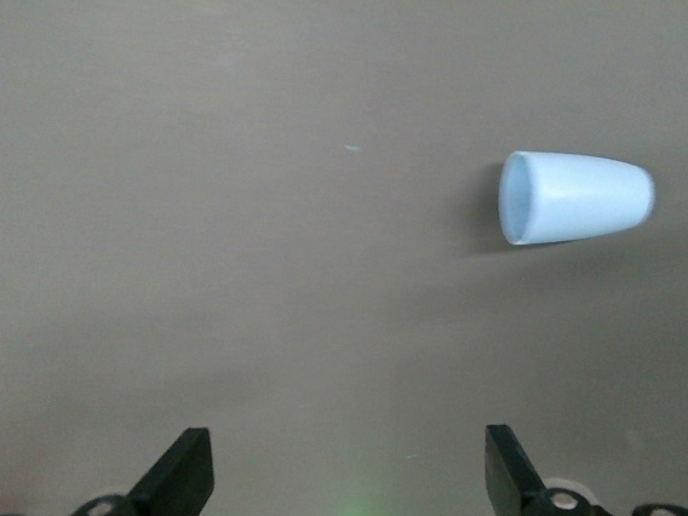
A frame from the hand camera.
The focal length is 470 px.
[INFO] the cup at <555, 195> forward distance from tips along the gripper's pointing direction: 20.3 centimeters
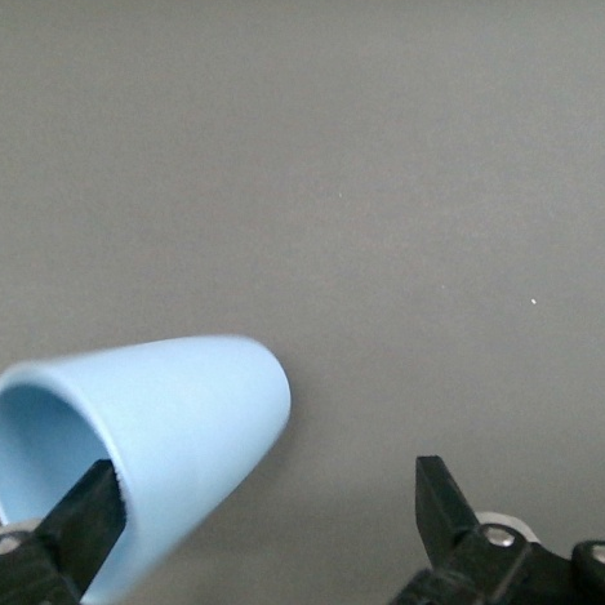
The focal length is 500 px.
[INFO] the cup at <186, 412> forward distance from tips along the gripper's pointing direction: 1.0 centimeters
